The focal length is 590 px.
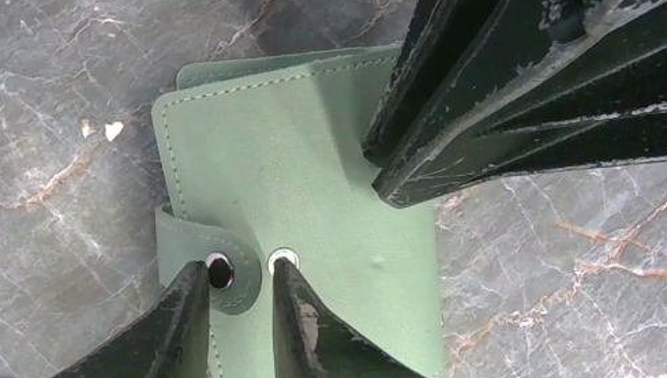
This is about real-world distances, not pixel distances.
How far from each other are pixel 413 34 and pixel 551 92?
0.030m

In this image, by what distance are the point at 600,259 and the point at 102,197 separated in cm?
17.5

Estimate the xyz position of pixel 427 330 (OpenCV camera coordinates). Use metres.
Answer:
(0.028, 0.043, 0.184)

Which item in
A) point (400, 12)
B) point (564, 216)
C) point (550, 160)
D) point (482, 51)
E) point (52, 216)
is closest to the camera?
point (482, 51)

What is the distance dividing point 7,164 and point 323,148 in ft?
0.302

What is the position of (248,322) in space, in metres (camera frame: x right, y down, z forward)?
(-0.024, 0.037, 0.162)

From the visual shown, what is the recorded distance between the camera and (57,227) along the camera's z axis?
0.168 meters

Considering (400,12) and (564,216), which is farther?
(564,216)

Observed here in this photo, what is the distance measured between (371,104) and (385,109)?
0.062ft

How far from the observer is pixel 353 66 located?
6.43 inches

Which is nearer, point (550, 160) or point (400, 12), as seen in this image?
point (550, 160)

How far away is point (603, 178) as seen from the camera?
221mm

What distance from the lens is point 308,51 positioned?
0.182 meters

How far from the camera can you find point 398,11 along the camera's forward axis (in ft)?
0.620

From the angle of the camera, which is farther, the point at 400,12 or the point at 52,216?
the point at 400,12

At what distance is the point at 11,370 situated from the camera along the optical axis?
170mm

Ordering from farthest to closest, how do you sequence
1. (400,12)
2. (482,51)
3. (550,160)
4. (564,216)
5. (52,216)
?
(564,216), (400,12), (52,216), (550,160), (482,51)

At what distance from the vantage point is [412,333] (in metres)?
0.181

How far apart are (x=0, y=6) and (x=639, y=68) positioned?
0.512 ft

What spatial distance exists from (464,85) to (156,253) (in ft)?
0.353

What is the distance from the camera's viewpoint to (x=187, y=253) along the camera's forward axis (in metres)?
0.154

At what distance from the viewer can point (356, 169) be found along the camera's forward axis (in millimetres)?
166

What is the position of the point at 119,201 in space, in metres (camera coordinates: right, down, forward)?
(-0.065, 0.004, 0.172)
